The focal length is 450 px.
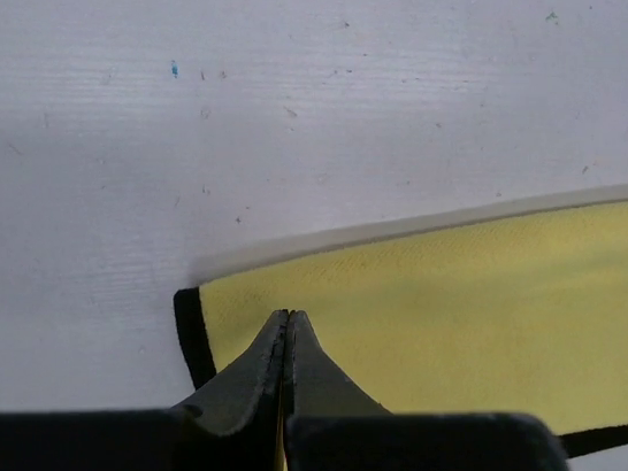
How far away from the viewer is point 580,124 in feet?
0.668

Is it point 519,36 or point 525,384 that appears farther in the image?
point 525,384

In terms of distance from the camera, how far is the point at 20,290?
0.183 meters

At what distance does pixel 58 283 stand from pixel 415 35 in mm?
180

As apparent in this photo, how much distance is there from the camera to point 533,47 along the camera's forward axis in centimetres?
19.2

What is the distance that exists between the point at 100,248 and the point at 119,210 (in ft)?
0.059

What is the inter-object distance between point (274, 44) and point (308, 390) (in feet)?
0.461

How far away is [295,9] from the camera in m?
0.174

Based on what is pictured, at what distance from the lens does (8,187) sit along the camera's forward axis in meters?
0.174

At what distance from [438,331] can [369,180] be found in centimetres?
8.1

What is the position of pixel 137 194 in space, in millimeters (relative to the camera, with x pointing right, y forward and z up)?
(-72, 182, 16)

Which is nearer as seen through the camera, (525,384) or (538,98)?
(538,98)

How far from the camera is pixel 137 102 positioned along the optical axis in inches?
6.84

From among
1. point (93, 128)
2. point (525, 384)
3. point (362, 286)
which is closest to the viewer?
point (93, 128)

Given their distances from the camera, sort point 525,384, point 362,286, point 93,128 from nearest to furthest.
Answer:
point 93,128 < point 362,286 < point 525,384

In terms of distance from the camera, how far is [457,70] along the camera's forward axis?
0.621ft

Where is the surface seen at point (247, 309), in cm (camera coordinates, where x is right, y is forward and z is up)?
(-2.8, 19.2, -3.2)

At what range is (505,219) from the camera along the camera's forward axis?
0.205 metres

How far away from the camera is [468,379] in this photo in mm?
222

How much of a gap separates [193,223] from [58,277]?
0.197ft

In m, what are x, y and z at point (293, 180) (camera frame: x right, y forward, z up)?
(-0.008, 0.190, 0.023)

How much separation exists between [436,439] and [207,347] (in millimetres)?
178

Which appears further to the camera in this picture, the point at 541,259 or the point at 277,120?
the point at 541,259
